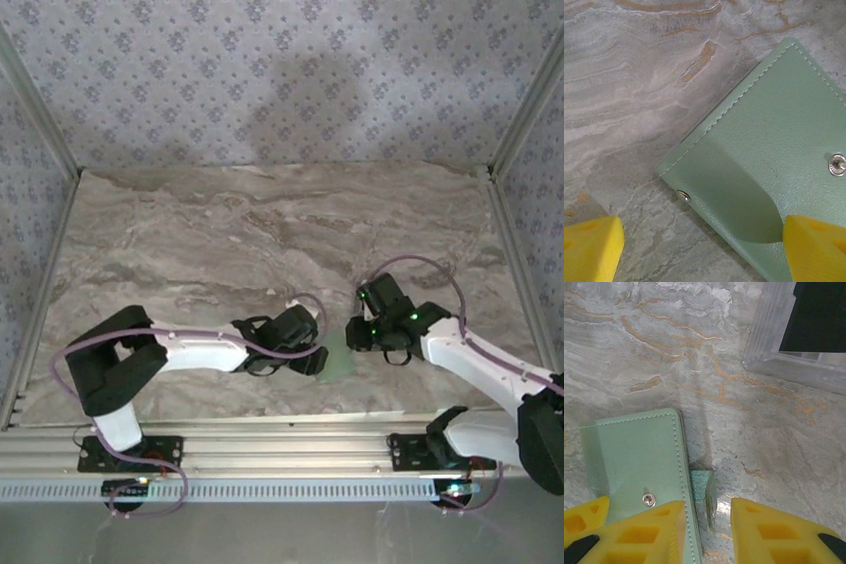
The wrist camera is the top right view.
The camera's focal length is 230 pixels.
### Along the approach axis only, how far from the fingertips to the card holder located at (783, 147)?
1.6 centimeters

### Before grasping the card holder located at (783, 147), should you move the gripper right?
Yes

